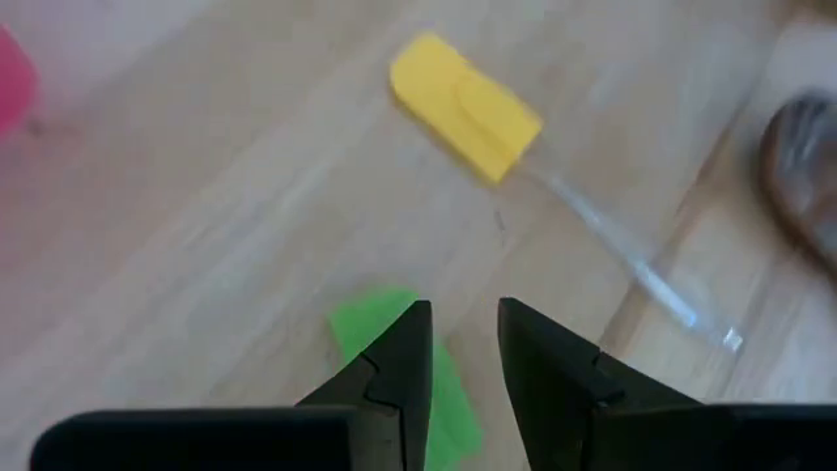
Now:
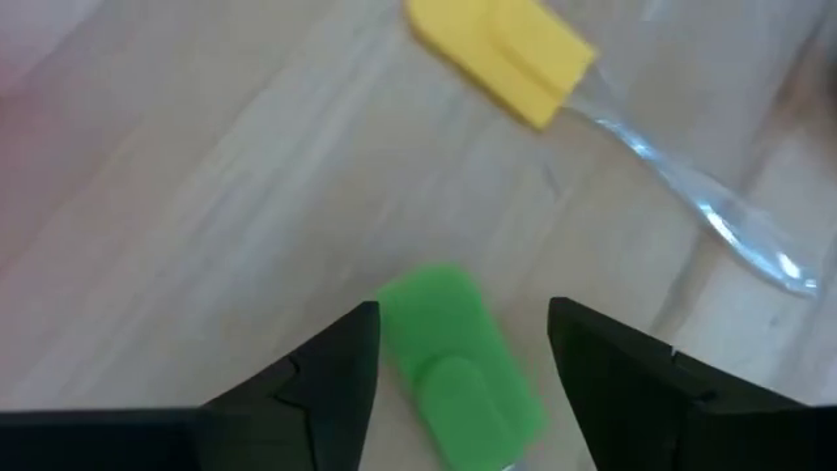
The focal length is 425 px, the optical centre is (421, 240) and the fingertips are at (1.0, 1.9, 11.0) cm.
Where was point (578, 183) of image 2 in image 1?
[524, 232]
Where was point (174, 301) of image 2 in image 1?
[163, 305]
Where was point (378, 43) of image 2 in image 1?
[365, 104]
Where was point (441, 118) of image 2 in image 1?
[411, 168]
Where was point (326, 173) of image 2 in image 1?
[308, 206]
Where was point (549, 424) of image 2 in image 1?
[484, 435]
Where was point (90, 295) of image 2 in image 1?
[91, 292]
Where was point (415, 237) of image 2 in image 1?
[379, 264]
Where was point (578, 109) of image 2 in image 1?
[527, 169]
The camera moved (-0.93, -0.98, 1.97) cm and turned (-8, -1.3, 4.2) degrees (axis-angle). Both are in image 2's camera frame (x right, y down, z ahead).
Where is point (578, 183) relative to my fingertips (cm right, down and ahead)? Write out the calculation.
Match in image 1: (524, 232)
Lens distortion: small
Without the rotation = (524, 232) rotated by (8, 1.3, -4.2) degrees = (533, 164)
Parallax in x = 533 − 578 = -45 px
Pixels from centre = 533 − 421 = 112 px
Depth = (focal length × move right − pixels from centre × move ahead) / parallax = (425 × (-0.93) − 112 × 1.97) / (-45) = (-395.25 − 220.64) / (-45) = -615.89 / (-45) = 13.7 cm
Right of the camera = (x − centre x) × depth / focal length = (578 − 421) × 13.7 / 425 = 5.1 cm
Down from the camera = (y − centre y) × depth / focal length = (183 − 240) × 13.7 / 425 = -1.8 cm
From the fingertips = (right, down, depth) − fingertips = (5.1, -1.8, 13.7) − (1.0, 1.9, 11.0) = (4.1, -3.7, 2.7) cm
Between the fingers? no
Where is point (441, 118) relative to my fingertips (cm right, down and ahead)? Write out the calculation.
Match in image 1: (411, 168)
Lens distortion: small
Without the rotation = (411, 168) rotated by (8, 1.3, -4.2) degrees = (413, 106)
Parallax in x = 413 − 441 = -28 px
Pixels from centre = 413 − 421 = -8 px
Depth = (focal length × move right − pixels from centre × move ahead) / parallax = (425 × (-0.93) − (-8) × 1.97) / (-28) = (-395.25 − (-15.76)) / (-28) = -379.49 / (-28) = 13.6 cm
Right of the camera = (x − centre x) × depth / focal length = (441 − 421) × 13.6 / 425 = 0.6 cm
Down from the camera = (y − centre y) × depth / focal length = (118 − 240) × 13.6 / 425 = -3.9 cm
From the fingertips = (right, down, depth) − fingertips = (0.6, -3.9, 13.6) − (1.0, 1.9, 11.0) = (-0.4, -5.8, 2.6) cm
Between the fingers? no
